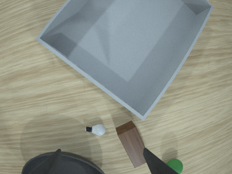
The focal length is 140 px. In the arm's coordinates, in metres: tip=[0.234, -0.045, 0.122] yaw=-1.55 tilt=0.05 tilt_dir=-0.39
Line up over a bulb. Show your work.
Bulb: at (96, 129)
Spot straight below the gripper: (100, 120)
Gap right in the picture: about -0.008 m
Gap up in the picture: about -0.012 m
Picture right, in the arm's axes = (cos(yaw), sin(yaw)) = (cos(-1.55), sin(-1.55)) = (0.021, -1.000)
Picture up, in the arm's axes = (-sin(yaw), cos(yaw)) = (1.000, 0.021)
Move = gap right * picture right + gap up * picture up = -0.008 * (0.021, -1.000) + (-0.012) * (1.000, 0.021) = (-0.012, 0.008) m
New position = tip + move = (0.234, -0.045) + (-0.012, 0.008) = (0.222, -0.037) m
Length of the move = sqrt((-0.012)^2 + 0.008^2) = 0.014 m
Lined up before the move (within 0.02 m)? 0.014 < 0.02, so yes
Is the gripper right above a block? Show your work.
Block: at (131, 143)
Spot straight below the gripper: (100, 120)
Gap right in the picture: about 0.054 m
Gap up in the picture: about -0.034 m
Picture right, in the arm's axes = (cos(yaw), sin(yaw)) = (cos(-1.55), sin(-1.55)) = (0.021, -1.000)
Picture up, in the arm's axes = (-sin(yaw), cos(yaw)) = (1.000, 0.021)
Move = gap right * picture right + gap up * picture up = 0.054 * (0.021, -1.000) + (-0.034) * (1.000, 0.021) = (-0.033, -0.055) m
New position = tip + move = (0.234, -0.045) + (-0.033, -0.055) = (0.201, -0.100) m
Length of the move = sqrt((-0.033)^2 + (-0.055)^2) = 0.064 m
Lined up (within 0.02 m)? 0.064 >= 0.02, so no
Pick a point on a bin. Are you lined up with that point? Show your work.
Bin: at (129, 28)
Spot straight below the gripper: (100, 120)
Gap right in the picture: about 0.057 m
Gap up in the picture: about 0.172 m
Picture right, in the arm's axes = (cos(yaw), sin(yaw)) = (cos(-1.55), sin(-1.55)) = (0.021, -1.000)
Picture up, in the arm's axes = (-sin(yaw), cos(yaw)) = (1.000, 0.021)
Move = gap right * picture right + gap up * picture up = 0.057 * (0.021, -1.000) + 0.172 * (1.000, 0.021) = (0.173, -0.053) m
New position = tip + move = (0.234, -0.045) + (0.173, -0.053) = (0.407, -0.098) m
Length of the move = sqrt(0.173^2 + (-0.053)^2) = 0.181 m
Lined up (within 0.02 m)? 0.181 >= 0.02, so no
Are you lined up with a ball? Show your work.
Ball: at (175, 165)
Spot straight below the gripper: (100, 120)
Gap right in the picture: about 0.157 m
Gap up in the picture: about -0.103 m
Picture right, in the arm's axes = (cos(yaw), sin(yaw)) = (cos(-1.55), sin(-1.55)) = (0.021, -1.000)
Picture up, in the arm's axes = (-sin(yaw), cos(yaw)) = (1.000, 0.021)
Move = gap right * picture right + gap up * picture up = 0.157 * (0.021, -1.000) + (-0.103) * (1.000, 0.021) = (-0.100, -0.159) m
New position = tip + move = (0.234, -0.045) + (-0.100, -0.159) = (0.134, -0.204) m
Length of the move = sqrt((-0.100)^2 + (-0.159)^2) = 0.188 m
Lined up (within 0.02 m)? 0.188 >= 0.02, so no
